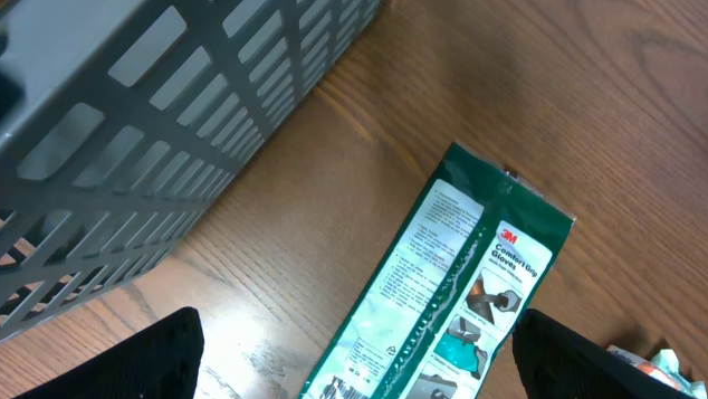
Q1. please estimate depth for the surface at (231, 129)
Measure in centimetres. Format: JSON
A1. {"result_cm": 20.0}

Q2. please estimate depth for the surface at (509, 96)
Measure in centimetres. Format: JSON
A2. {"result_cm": 35.4}

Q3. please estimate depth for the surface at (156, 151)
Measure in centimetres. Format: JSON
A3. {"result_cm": 14.8}

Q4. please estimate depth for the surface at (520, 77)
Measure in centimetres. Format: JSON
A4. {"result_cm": 35.6}

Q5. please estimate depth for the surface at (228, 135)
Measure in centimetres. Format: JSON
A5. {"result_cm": 20.4}

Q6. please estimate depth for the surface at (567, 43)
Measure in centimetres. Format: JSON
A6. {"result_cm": 36.3}

